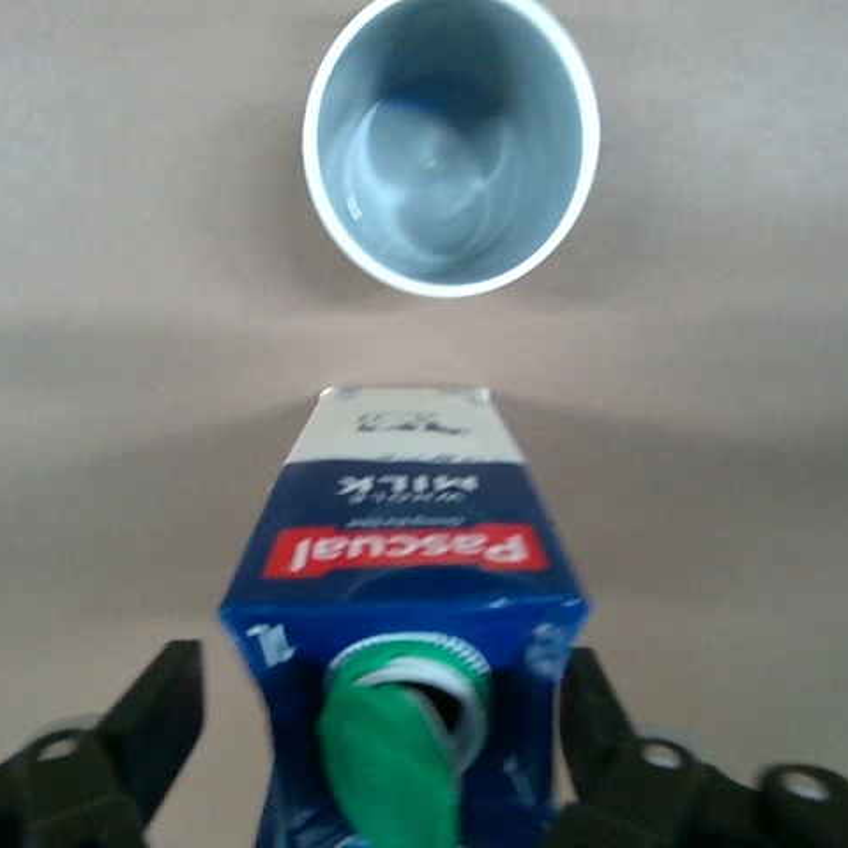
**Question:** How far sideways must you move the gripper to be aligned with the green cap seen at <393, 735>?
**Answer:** right 0.2 inches

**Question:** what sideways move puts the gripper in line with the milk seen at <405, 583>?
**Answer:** right 0.3 inches

